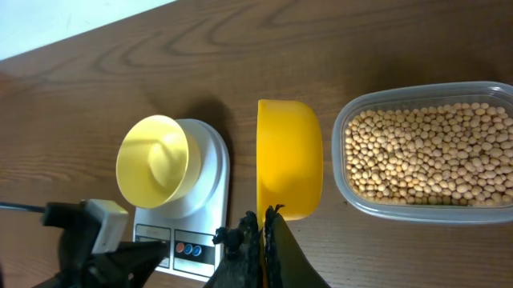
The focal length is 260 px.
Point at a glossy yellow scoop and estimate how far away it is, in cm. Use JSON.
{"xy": [289, 137], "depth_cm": 11.1}
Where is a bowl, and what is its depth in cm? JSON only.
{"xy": [435, 95], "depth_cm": 23.9}
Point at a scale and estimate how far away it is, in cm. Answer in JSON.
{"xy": [182, 223], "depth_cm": 36.1}
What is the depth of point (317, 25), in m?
0.37
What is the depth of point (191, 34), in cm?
46.9
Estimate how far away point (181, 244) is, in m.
0.36
